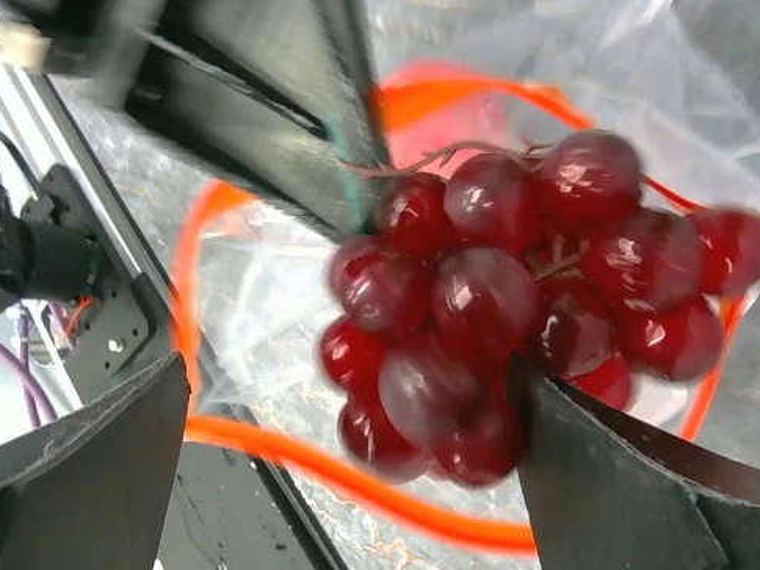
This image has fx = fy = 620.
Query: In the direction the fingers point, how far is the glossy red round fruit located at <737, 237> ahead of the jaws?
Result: 0.014 m.
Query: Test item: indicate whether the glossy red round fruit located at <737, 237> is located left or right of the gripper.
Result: Right.
